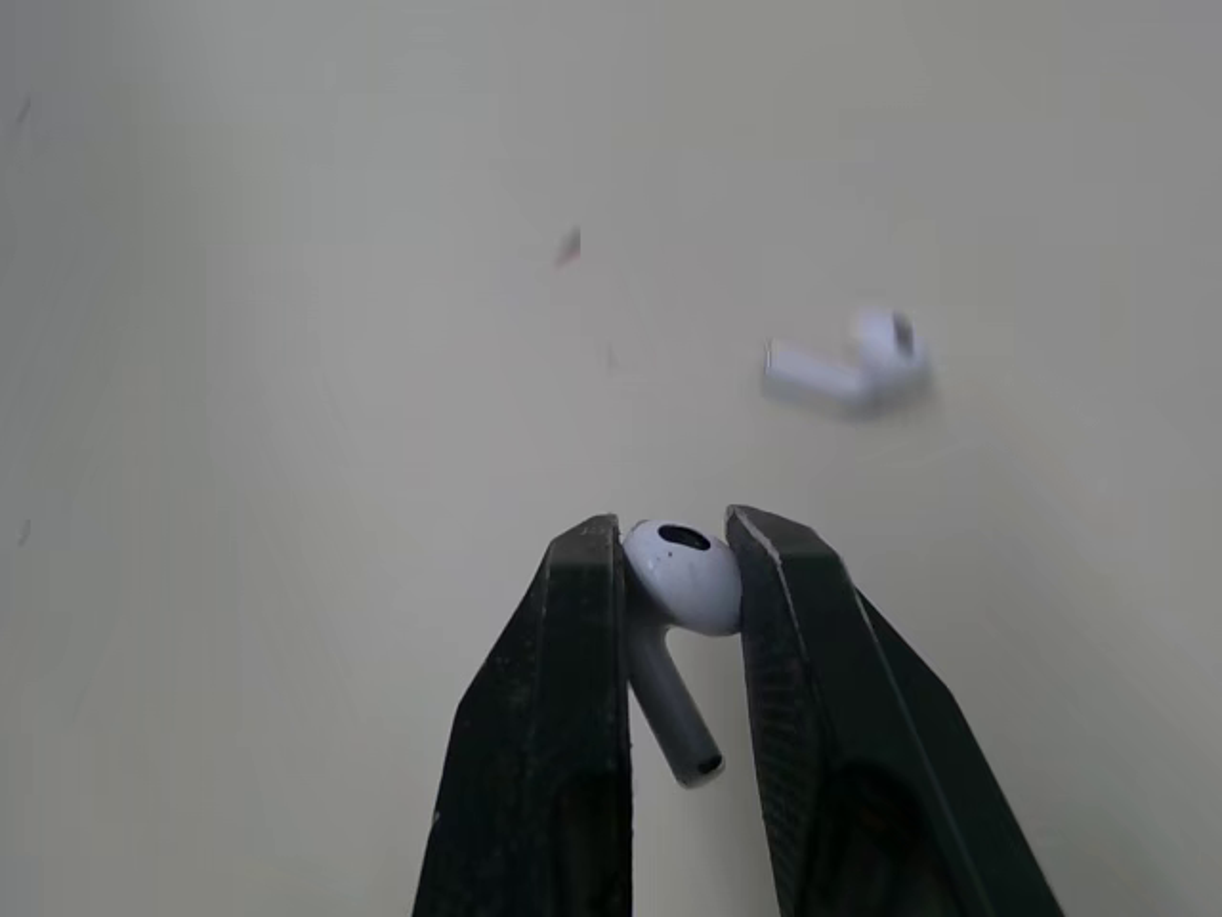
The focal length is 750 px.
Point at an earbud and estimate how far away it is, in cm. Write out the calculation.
Location: (892, 358)
Opposite edges: (779, 386), (923, 343)
Size in the image = √((923 - 779)² + (386 - 343)²) = 150 px
Real size ≈ 3.2 cm
Depth = focal length × real size / size in the image = 750 × 3.2 / 150 = 16.0 cm
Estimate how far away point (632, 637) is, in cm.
8.9
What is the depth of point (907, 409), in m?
0.154
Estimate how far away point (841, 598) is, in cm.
7.3
